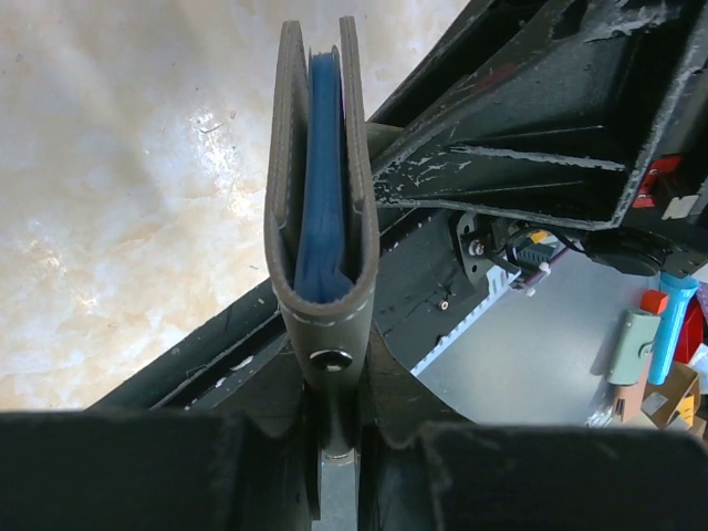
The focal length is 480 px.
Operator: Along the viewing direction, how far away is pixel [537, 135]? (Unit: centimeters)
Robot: about 14.0 cm
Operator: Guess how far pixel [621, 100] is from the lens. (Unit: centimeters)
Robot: about 12.9 cm
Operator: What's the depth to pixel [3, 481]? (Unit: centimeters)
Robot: about 2.9 cm
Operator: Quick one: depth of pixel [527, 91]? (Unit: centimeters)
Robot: about 12.8 cm
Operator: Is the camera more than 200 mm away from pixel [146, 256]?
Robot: yes
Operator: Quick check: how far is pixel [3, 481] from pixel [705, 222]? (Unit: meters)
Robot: about 0.368 m
